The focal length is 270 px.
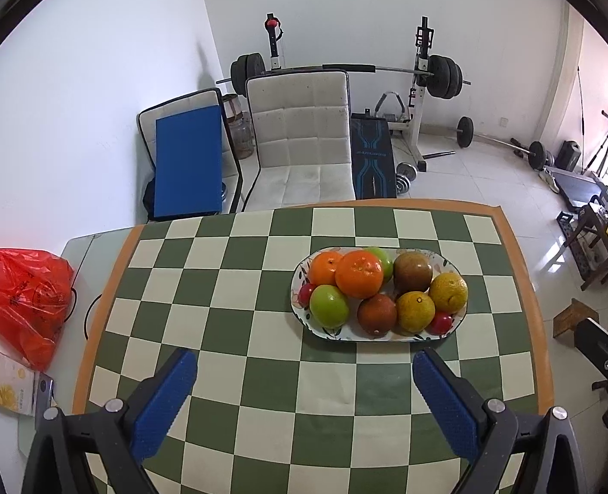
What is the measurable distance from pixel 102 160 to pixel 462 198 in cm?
198.3

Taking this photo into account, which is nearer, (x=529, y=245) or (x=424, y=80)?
(x=529, y=245)

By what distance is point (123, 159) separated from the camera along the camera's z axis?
86.1 cm

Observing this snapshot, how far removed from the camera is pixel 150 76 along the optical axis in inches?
36.37

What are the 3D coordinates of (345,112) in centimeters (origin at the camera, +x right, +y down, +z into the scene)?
(15.9, -52.9, 93.2)

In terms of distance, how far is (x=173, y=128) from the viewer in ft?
2.949

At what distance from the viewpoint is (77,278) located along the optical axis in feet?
1.610

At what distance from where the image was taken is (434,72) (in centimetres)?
131.6

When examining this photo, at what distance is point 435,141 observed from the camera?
199.0cm

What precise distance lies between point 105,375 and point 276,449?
34.3 cm

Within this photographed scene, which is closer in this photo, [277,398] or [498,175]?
[277,398]

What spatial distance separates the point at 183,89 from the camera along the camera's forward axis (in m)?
1.252

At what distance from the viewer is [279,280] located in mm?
433

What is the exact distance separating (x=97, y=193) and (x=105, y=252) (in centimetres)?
38.8

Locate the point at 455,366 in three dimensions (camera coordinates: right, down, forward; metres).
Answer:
(0.224, 0.170, 0.312)

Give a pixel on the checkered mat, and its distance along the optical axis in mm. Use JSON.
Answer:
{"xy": [224, 333], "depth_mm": 383}

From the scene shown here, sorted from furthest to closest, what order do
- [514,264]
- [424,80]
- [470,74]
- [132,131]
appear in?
1. [470,74]
2. [424,80]
3. [132,131]
4. [514,264]

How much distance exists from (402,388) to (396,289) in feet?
0.490
